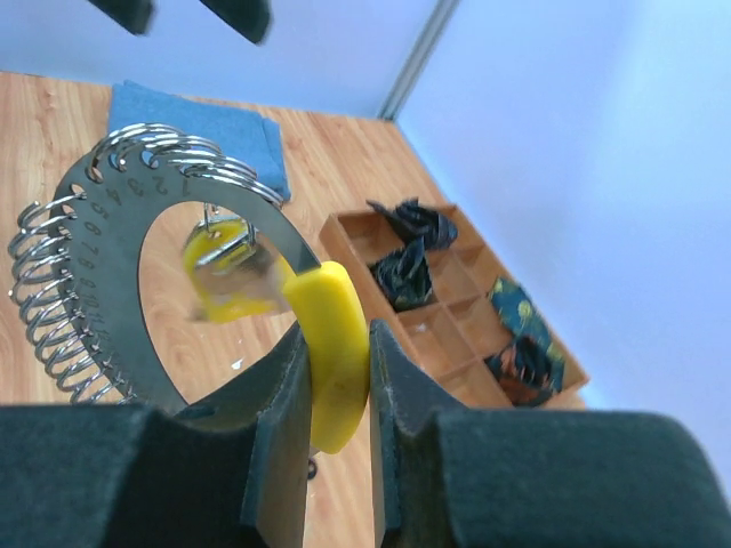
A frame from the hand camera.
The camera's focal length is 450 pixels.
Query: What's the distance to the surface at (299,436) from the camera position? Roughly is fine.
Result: about 9 cm
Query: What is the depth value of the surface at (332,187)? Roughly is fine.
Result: about 73 cm
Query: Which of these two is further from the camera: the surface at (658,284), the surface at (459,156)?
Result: the surface at (459,156)
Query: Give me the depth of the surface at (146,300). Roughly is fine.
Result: about 47 cm
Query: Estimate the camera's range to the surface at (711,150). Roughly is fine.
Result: about 53 cm
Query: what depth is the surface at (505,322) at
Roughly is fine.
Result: about 60 cm
